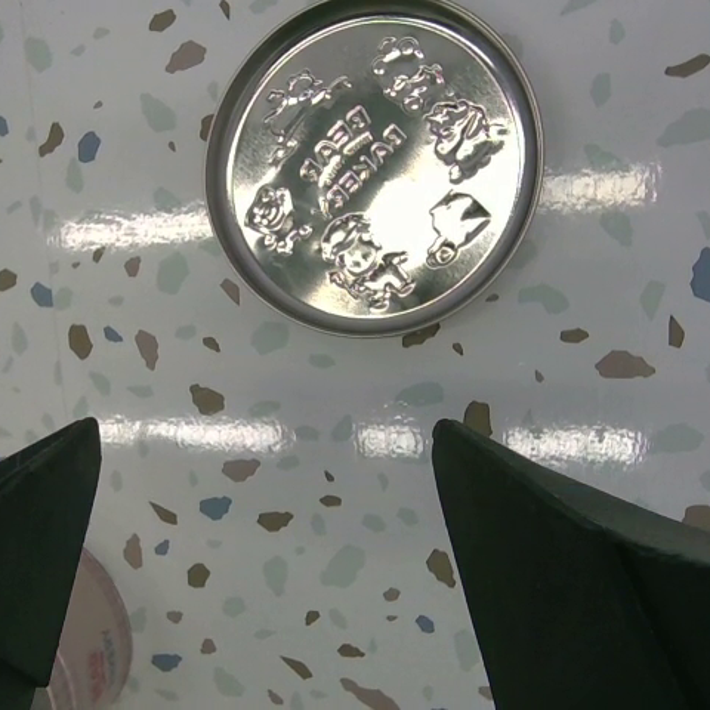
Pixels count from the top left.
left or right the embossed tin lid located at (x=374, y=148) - Right
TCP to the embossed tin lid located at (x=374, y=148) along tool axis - 14.5 centimetres
